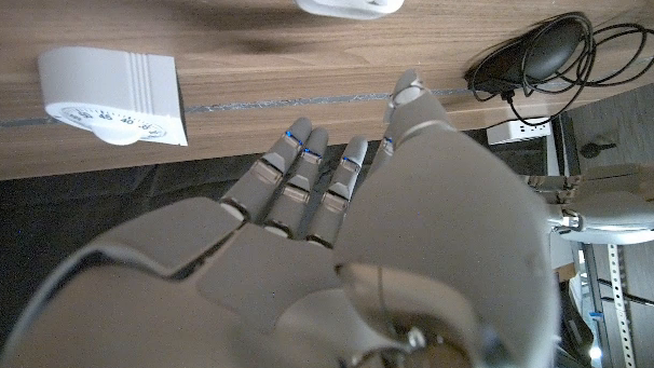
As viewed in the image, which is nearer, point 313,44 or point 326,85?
point 313,44

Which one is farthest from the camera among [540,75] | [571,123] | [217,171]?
[571,123]

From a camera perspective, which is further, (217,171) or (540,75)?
(217,171)

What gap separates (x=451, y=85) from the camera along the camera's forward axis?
1.086 feet

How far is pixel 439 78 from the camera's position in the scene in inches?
11.94

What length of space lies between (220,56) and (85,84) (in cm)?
8.9

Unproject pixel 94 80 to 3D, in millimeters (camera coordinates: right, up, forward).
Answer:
(-158, 65, 167)

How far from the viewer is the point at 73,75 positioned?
0.539 feet

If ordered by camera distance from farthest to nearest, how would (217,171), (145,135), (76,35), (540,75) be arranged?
(217,171)
(540,75)
(145,135)
(76,35)

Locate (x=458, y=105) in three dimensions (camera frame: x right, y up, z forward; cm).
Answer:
(23.3, 12.9, 42.6)

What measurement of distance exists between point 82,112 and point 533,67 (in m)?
0.39

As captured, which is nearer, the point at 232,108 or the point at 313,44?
the point at 313,44

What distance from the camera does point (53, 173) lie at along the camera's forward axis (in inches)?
17.95

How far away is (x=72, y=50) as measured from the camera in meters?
0.16

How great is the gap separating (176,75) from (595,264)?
252.1 cm

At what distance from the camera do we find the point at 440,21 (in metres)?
0.20

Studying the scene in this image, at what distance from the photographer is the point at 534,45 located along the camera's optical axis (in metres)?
0.22

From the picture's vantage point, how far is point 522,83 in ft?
0.80

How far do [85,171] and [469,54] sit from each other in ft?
2.18

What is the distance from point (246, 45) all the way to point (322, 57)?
6.6 cm

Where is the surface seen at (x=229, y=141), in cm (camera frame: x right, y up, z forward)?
(-17.3, 6.9, 43.1)

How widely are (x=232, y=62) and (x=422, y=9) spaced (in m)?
0.15

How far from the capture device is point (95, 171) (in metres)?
0.50
